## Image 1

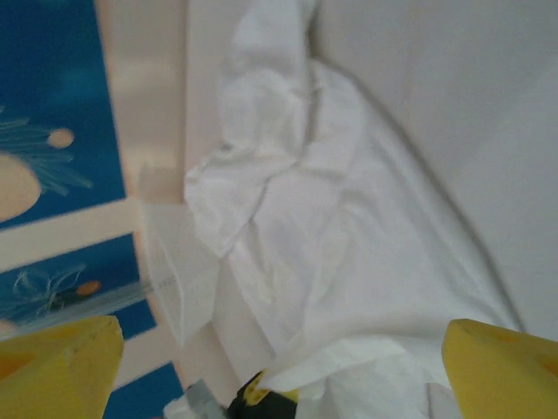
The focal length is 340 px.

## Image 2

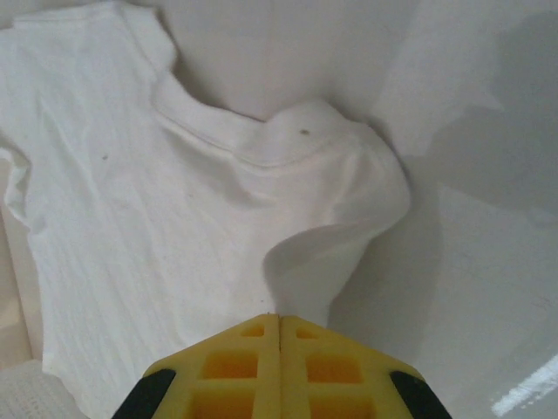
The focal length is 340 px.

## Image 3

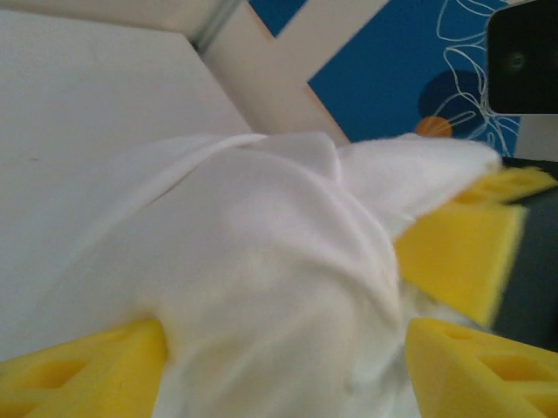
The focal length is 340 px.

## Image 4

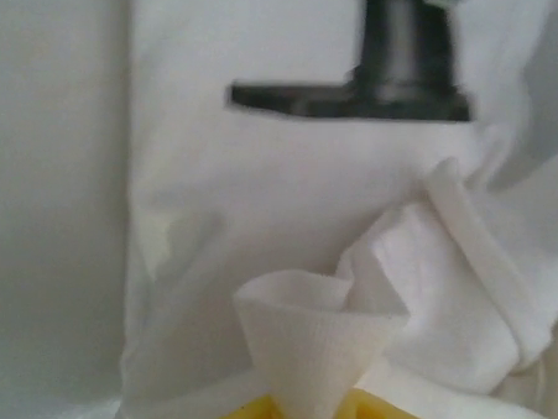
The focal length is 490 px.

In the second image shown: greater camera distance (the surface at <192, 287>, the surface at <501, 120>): The surface at <192, 287>.
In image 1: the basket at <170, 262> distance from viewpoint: 66 cm.
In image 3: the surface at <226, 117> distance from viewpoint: 66 cm.
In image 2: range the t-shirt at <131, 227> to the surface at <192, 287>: 8 cm.
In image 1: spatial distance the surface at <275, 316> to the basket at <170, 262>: 24 cm.
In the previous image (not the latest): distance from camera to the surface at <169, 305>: 9 cm.
